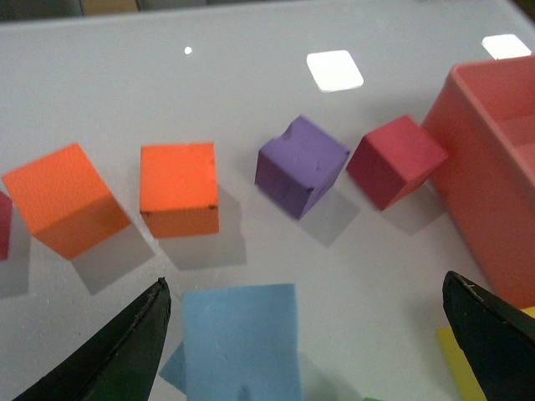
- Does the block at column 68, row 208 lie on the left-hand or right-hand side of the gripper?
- left
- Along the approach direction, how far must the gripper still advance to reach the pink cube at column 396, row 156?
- 20.1 centimetres
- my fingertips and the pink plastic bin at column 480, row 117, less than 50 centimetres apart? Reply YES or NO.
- YES
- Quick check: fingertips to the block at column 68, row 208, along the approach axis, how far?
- 12.8 centimetres
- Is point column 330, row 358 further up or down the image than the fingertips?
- down
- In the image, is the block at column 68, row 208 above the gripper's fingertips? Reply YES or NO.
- YES
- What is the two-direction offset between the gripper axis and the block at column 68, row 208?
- left 15.2 centimetres; down 5.1 centimetres
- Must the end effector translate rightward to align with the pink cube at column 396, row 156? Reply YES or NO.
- YES
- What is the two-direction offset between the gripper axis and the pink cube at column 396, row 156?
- right 10.7 centimetres; down 4.1 centimetres
